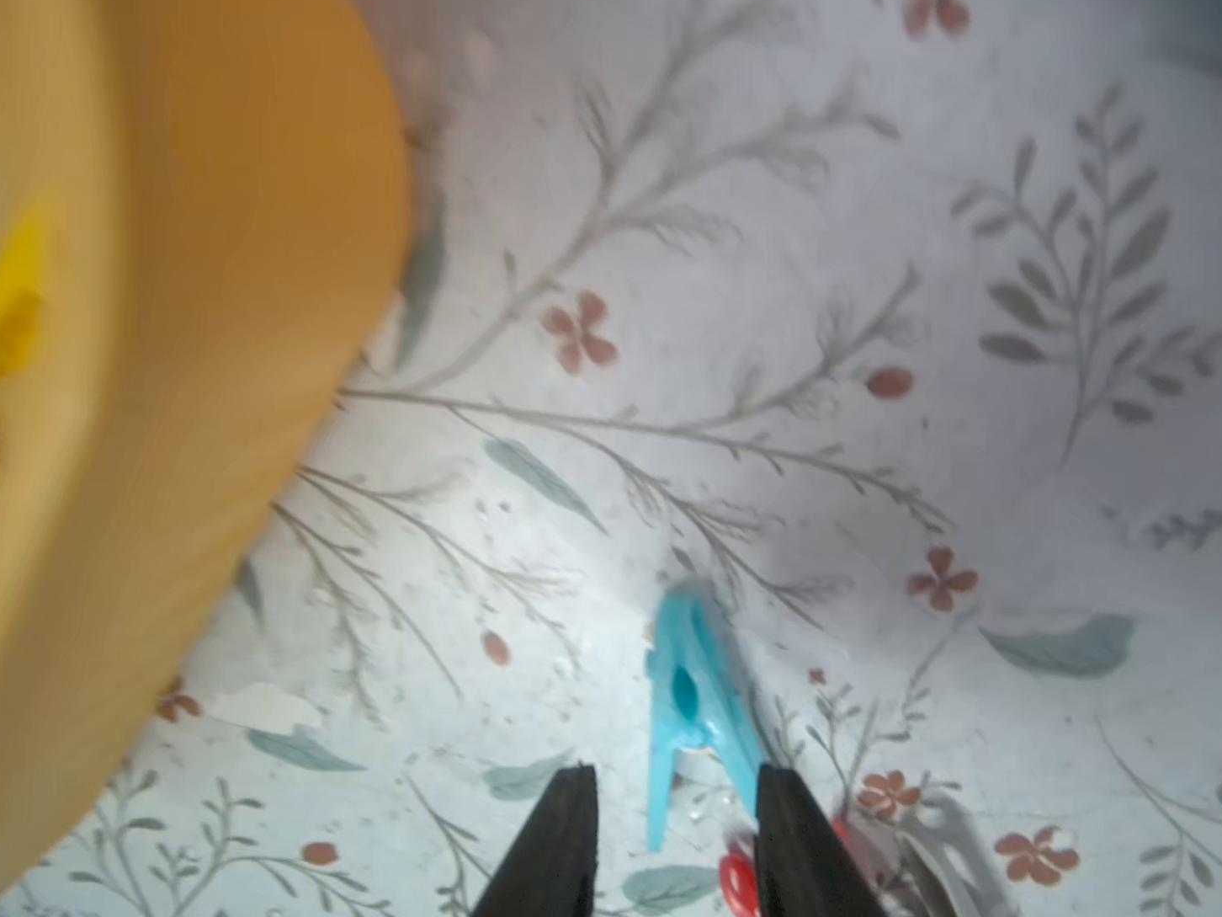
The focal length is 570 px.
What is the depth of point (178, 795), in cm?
15.5
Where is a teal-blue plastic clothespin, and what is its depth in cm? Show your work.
Location: (700, 715)
Edge pixels: (652, 720), (750, 719)
Span in pixels = √((750 − 652)² + (720 − 719)²) = 98 px
Actual span ≈ 2.1 cm
Distance from the camera = focal length × actual span / span in pixels = 570 × 2.1 / 98 = 12.2 cm
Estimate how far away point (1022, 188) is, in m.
0.09
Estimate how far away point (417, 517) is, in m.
0.12
